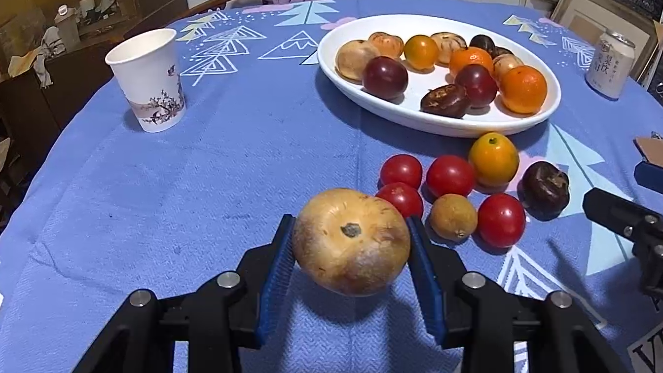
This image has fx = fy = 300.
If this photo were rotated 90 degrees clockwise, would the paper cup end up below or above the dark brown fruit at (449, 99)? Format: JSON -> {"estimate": "above"}
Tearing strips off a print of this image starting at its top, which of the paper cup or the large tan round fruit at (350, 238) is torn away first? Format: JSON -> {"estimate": "the paper cup"}
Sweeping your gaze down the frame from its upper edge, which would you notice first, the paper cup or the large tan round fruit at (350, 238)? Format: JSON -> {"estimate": "the paper cup"}
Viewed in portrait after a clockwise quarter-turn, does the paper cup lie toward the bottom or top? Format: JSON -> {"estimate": "top"}
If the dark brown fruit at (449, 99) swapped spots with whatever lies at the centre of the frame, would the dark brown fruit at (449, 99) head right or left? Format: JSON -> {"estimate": "left"}
